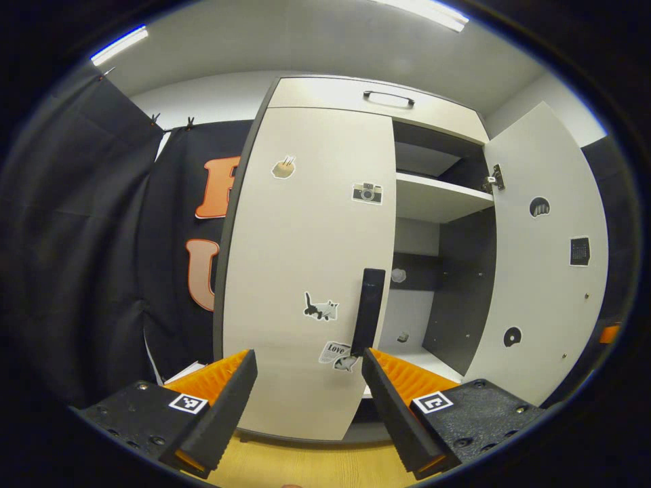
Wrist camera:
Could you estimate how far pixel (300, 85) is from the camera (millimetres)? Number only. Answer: 374
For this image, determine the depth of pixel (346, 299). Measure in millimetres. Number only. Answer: 316
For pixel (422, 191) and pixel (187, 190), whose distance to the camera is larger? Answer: pixel (187, 190)
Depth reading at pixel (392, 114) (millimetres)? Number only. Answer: 364
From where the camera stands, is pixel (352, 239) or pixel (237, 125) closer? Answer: pixel (352, 239)
